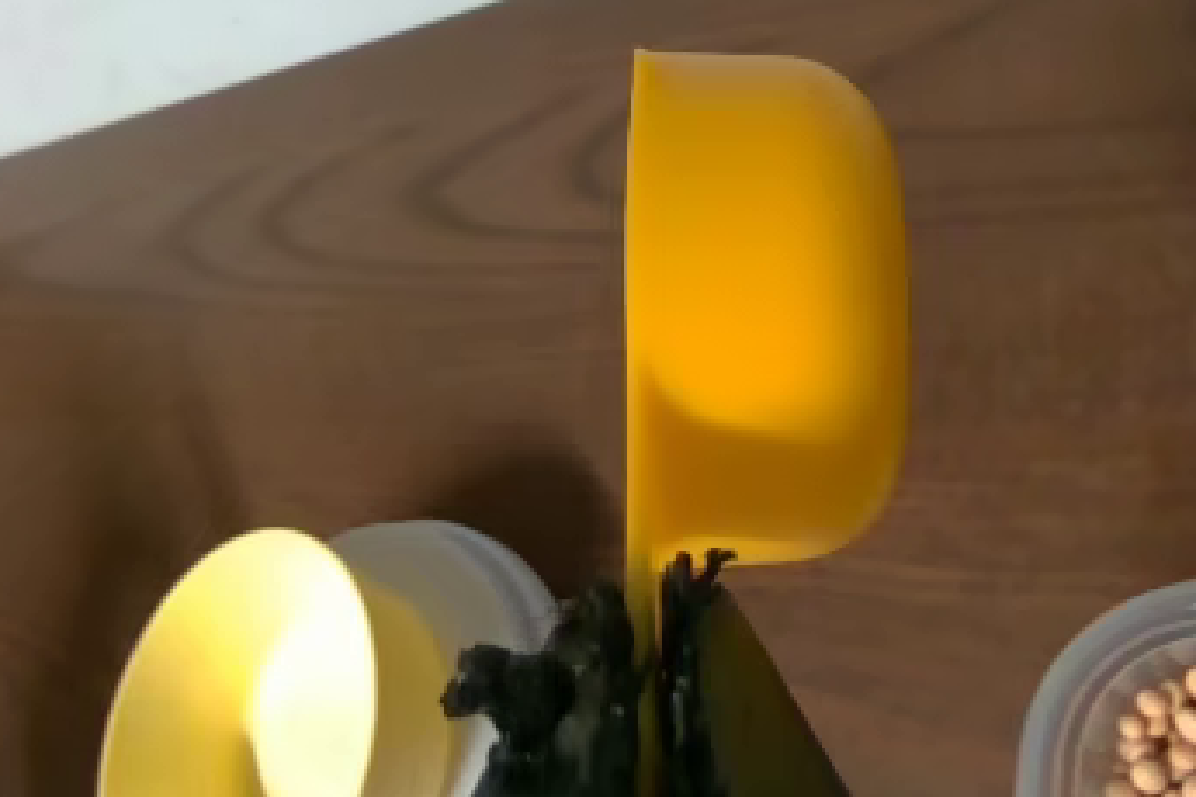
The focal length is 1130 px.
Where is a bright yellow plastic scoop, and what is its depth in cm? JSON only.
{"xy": [760, 168], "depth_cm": 10.4}
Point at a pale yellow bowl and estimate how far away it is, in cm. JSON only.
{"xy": [275, 736], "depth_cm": 37.4}
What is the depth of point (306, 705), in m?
0.37
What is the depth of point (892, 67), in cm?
40.0
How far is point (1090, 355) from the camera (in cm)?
31.8
